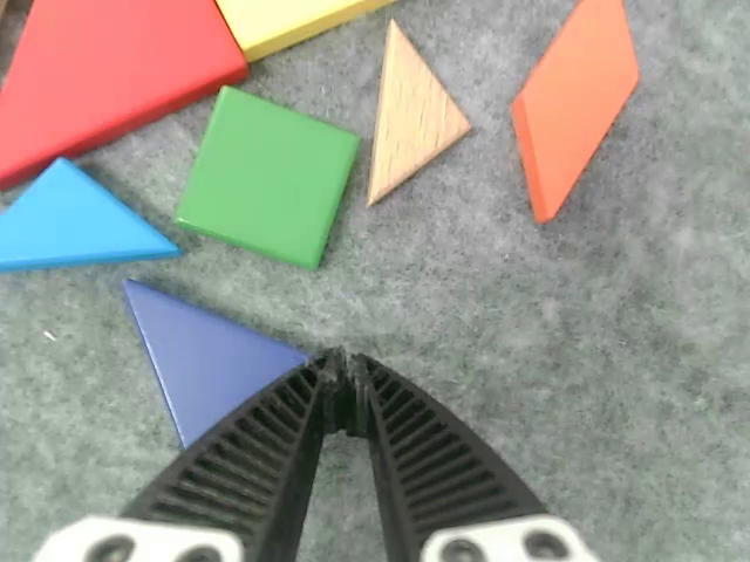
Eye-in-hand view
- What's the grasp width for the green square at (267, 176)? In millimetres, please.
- 35 millimetres
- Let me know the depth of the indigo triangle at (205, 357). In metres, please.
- 0.122 metres
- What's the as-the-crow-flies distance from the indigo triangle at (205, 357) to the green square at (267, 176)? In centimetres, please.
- 4.5 centimetres
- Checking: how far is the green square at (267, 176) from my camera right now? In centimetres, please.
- 12.7 centimetres
